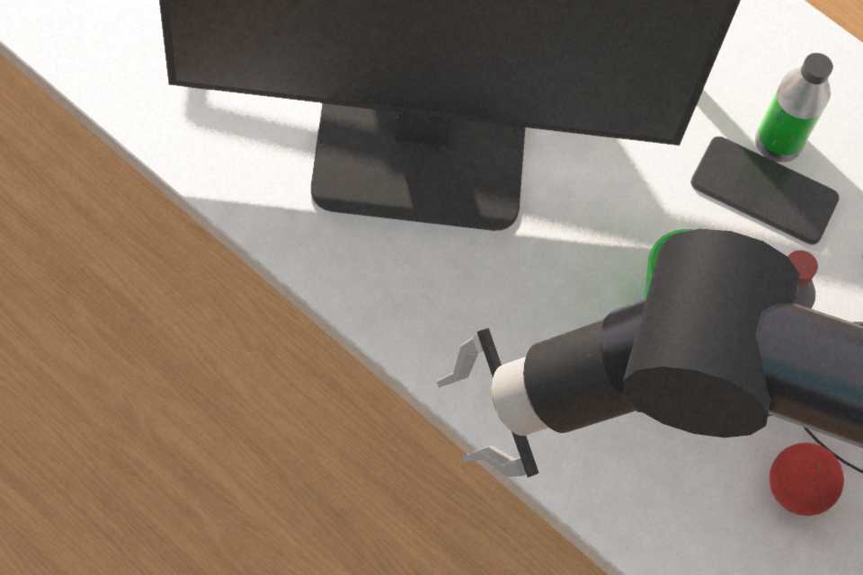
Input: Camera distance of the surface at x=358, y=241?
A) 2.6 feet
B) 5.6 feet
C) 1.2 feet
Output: B
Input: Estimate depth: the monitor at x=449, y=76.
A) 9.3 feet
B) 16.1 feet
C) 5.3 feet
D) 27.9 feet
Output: C
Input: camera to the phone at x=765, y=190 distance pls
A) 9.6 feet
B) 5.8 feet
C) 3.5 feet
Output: B
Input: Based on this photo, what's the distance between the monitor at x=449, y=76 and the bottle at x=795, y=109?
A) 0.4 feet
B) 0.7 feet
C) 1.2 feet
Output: C
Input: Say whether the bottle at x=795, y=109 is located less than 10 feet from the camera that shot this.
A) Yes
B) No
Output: A
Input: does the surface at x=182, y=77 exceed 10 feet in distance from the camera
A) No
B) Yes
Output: A
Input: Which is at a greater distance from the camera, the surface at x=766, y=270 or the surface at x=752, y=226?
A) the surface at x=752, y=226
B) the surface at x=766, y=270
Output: A
